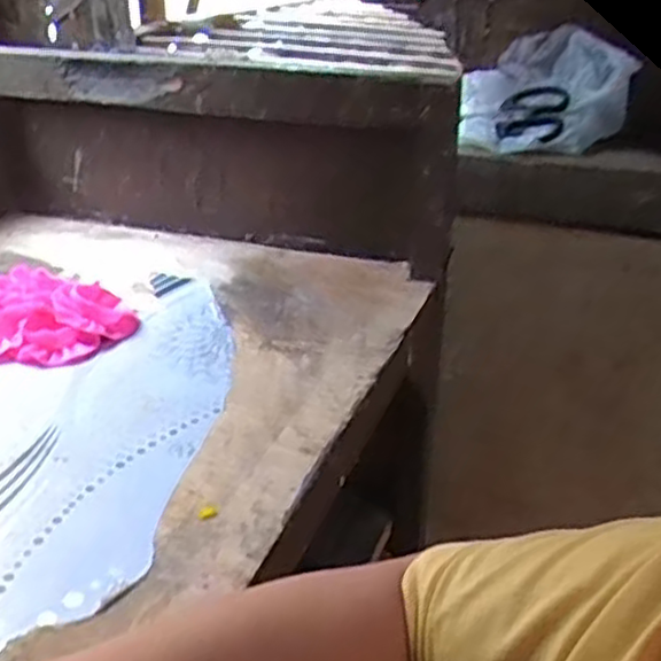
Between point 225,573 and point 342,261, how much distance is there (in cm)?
41.9

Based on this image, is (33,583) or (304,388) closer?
(33,583)

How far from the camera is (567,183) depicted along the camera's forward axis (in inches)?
31.13

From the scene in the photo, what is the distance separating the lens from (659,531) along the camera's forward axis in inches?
11.42

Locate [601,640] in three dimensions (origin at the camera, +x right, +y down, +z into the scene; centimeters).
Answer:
(8.6, 9.8, 26.4)

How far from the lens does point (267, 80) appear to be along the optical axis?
733 mm

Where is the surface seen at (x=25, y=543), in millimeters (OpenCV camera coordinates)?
(-168, 118, 458)

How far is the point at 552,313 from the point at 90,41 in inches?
26.11

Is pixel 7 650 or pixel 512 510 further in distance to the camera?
pixel 512 510

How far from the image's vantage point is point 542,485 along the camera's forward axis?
0.910 meters

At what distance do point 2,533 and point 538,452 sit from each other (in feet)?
1.939

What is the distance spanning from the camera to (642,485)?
2.931ft

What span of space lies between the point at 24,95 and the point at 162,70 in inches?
7.07

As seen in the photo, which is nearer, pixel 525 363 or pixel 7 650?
pixel 7 650

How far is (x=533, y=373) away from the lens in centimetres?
84.9

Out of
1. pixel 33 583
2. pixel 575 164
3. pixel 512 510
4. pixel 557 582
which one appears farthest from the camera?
pixel 512 510

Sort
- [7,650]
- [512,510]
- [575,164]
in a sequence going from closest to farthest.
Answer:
[7,650] < [575,164] < [512,510]

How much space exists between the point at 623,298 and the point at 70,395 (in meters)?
0.495

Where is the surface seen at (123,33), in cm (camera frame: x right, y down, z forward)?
(-25.7, -36.8, 103.4)

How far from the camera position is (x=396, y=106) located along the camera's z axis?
695 mm

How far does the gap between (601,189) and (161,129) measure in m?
0.439

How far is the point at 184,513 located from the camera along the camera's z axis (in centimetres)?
48.2

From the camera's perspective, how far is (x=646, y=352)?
2.627 feet
